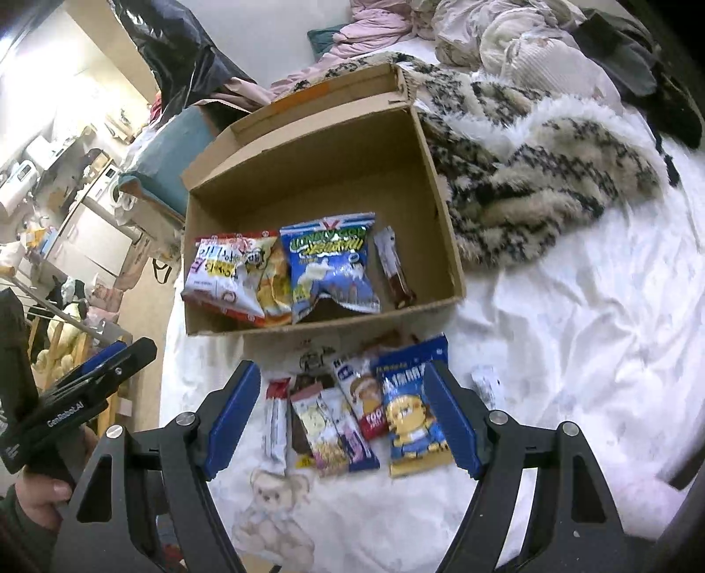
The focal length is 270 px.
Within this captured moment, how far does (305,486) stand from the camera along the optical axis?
0.223m

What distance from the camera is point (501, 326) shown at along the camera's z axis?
0.221m

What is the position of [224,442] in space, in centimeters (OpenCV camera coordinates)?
(-3.7, 4.8, 7.1)

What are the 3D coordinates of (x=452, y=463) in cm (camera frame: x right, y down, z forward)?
(9.6, 14.7, 18.7)

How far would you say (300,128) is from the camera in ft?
0.895

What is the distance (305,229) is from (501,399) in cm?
26.7

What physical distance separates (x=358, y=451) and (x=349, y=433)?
2.0cm

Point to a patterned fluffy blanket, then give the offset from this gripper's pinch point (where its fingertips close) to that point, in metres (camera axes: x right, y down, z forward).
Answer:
(528,167), offset (0.179, -0.158, 0.065)

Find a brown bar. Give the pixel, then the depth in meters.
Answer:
[394, 269], 0.277 meters

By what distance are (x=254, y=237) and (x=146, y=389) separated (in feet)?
4.575

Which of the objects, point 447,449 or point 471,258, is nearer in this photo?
point 447,449

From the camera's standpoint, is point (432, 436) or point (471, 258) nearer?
point (432, 436)

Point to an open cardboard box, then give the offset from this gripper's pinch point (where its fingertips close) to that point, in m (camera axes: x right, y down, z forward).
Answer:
(440, 211), offset (0.080, -0.103, 0.076)

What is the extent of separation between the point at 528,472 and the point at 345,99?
0.508m

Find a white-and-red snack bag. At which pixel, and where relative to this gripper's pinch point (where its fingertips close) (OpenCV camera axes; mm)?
[220,277], offset (-122, -52, 122)

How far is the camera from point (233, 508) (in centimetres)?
22.8

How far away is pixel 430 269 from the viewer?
0.275 meters

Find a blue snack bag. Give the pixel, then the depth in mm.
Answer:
(330, 265), 267 mm

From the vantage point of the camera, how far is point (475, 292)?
253 mm

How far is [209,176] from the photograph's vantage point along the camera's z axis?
0.939ft

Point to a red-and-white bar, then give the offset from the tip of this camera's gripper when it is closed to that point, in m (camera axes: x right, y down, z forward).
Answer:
[276,423], offset (-0.068, 0.096, 0.119)

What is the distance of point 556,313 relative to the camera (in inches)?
7.98

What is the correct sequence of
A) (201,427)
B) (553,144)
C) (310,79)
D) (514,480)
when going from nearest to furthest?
(514,480) → (201,427) → (553,144) → (310,79)
